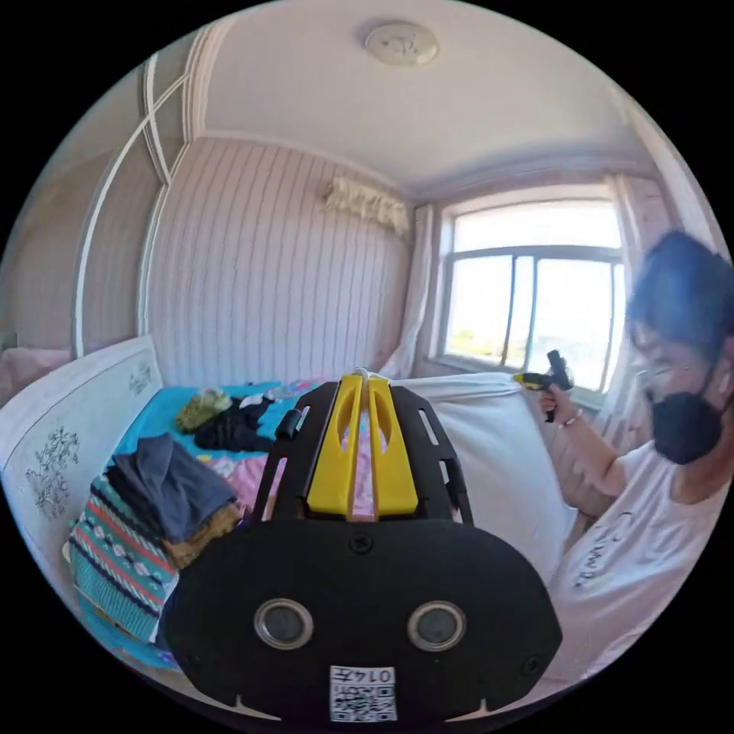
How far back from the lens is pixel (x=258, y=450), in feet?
3.4
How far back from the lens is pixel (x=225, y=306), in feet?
5.6
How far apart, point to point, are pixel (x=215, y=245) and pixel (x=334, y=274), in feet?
4.2
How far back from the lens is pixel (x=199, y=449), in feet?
3.0
